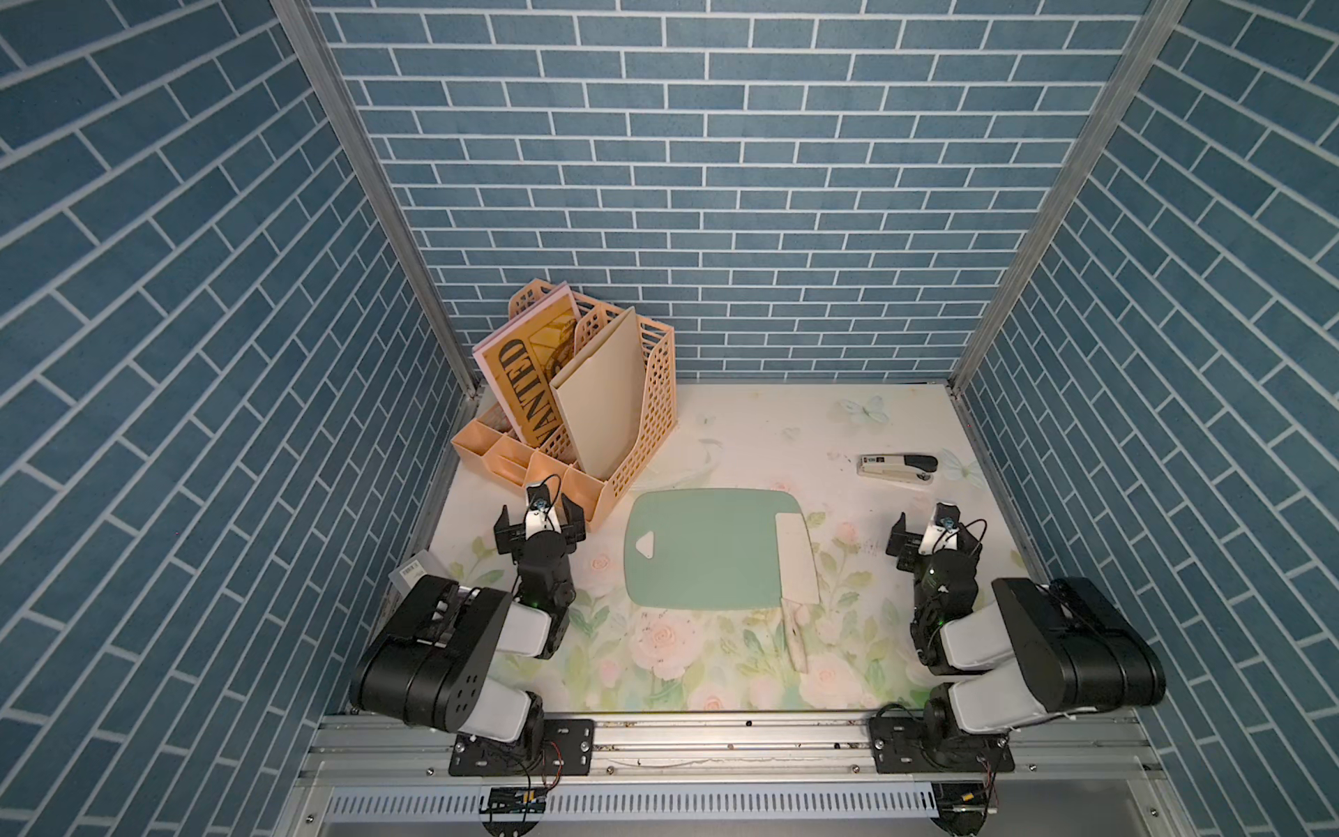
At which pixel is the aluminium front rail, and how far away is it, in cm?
(642, 752), 77.2 cm
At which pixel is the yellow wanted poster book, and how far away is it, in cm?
(519, 358), 92.3 cm
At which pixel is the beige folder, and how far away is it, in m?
(600, 395), 0.957 m
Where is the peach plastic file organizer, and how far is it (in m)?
(535, 290), 1.048 m
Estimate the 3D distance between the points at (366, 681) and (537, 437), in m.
0.62
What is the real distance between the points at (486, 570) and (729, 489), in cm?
48.3
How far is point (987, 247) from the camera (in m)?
1.00
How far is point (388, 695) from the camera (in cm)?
43.5
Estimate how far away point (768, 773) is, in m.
0.74
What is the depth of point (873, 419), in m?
1.17
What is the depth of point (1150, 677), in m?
0.45
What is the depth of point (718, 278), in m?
1.06
